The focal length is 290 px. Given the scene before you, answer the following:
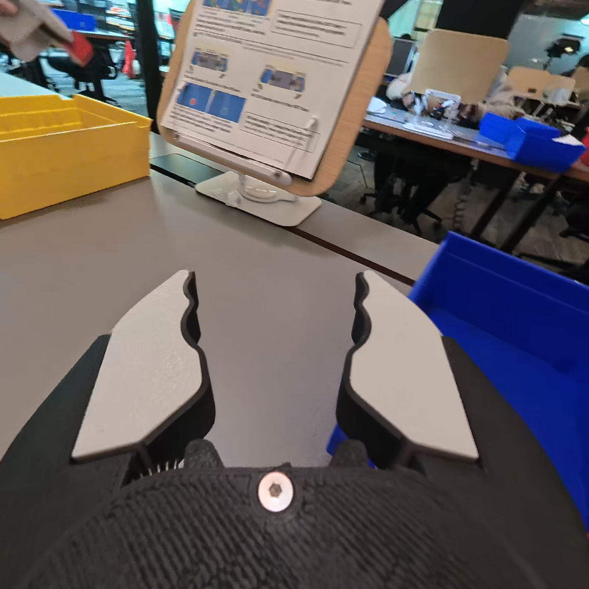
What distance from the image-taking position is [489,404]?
73 mm

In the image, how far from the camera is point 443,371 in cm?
8.0

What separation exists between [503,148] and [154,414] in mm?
1837

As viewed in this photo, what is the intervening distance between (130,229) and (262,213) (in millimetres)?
222

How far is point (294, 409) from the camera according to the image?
271 mm

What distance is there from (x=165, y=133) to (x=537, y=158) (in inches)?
56.23

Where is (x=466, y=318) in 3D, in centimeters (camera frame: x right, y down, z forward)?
(22.7, 3.1, 41.0)

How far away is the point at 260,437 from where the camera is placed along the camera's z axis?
9.67 inches

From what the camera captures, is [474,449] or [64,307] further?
[64,307]

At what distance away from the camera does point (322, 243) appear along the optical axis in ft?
1.65

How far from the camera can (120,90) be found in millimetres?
4018

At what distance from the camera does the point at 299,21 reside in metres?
0.39

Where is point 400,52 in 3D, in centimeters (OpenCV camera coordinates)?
(106.8, -248.2, 301.8)

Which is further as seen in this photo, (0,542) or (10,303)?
(10,303)

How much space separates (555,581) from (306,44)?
0.52 metres

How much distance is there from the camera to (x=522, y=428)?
0.223ft

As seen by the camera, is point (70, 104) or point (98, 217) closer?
point (98, 217)
